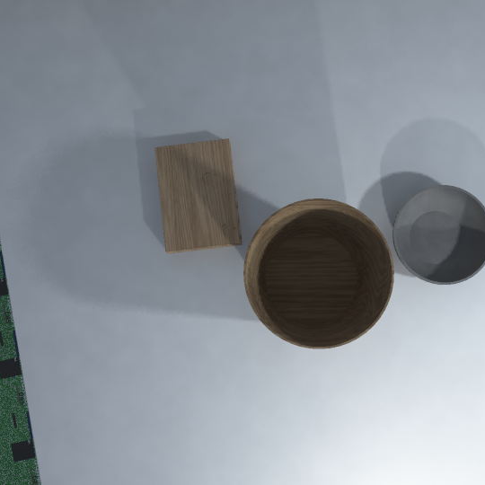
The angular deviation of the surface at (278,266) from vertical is 90°.
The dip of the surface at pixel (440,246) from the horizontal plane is 0°.
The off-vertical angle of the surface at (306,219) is 8°.
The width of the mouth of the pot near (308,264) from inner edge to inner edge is 8.5 inches.
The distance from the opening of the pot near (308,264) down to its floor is 7.5 inches.
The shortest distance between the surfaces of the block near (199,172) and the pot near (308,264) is 2.0 inches.
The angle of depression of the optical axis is 83°.
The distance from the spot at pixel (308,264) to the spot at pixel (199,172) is 10.0 inches.
